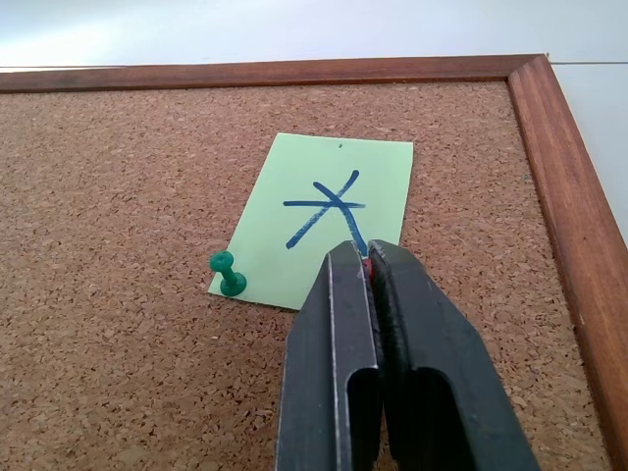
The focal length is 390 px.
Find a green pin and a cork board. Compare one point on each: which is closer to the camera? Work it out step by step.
Green pin: pixel (229, 276), depth ≈ 11.2 cm
Cork board: pixel (128, 196), depth ≈ 14.7 cm
Compare the depths: 11.2 < 14.7
Closer to the camera: green pin
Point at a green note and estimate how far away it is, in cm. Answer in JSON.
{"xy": [330, 216], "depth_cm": 13.1}
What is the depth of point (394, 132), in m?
0.154
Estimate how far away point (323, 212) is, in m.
0.132
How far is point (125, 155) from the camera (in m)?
0.163
